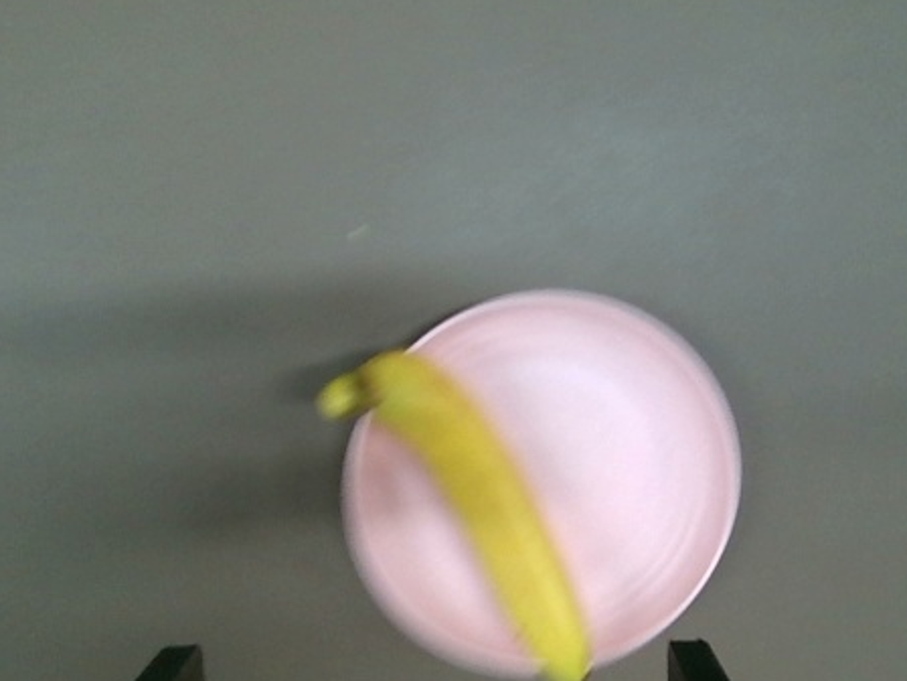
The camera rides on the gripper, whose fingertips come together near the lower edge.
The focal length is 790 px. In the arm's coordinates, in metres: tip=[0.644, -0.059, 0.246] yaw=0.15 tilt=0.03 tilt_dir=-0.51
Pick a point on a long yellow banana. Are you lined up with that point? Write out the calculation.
Long yellow banana: at (418, 402)
Spot straight below the gripper: (450, 426)
Offset right in the image ≈ -0.016 m
Offset up in the image ≈ 0.014 m
Image right, in the arm's axes = (cos(yaw), sin(yaw)) = (cos(0.15), sin(0.15)) = (0.989, 0.149)
Image up, in the arm's axes = (-sin(yaw), cos(yaw)) = (-0.149, 0.989)
Move = offset right × image right + offset up × image up = -0.016 × (0.989, 0.149) + 0.014 × (-0.149, 0.989) = (-0.018, 0.011) m
New position = tip + move = (0.644, -0.059) + (-0.018, 0.011) = (0.626, -0.048) m
Distance to move = √((-0.018)² + 0.011²) = 0.021 m
Lined up (within 0.02 m)? 0.021 ≥ 0.02, so no
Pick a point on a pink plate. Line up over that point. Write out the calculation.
Pink plate: at (612, 416)
Spot straight below the gripper: (450, 426)
Offset right in the image ≈ 0.084 m
Offset up in the image ≈ 0.001 m
Image right, in the arm's axes = (cos(yaw), sin(yaw)) = (cos(0.15), sin(0.15)) = (0.989, 0.149)
Image up, in the arm's axes = (-sin(yaw), cos(yaw)) = (-0.149, 0.989)
Move = offset right × image right + offset up × image up = 0.084 × (0.989, 0.149) + 0.001 × (-0.149, 0.989) = (0.083, 0.014) m
New position = tip + move = (0.644, -0.059) + (0.083, 0.014) = (0.727, -0.045) m
Distance to move = √(0.083² + 0.014²) = 0.084 m
Already lined up (within 0.02 m)? 0.084 ≥ 0.02, so no
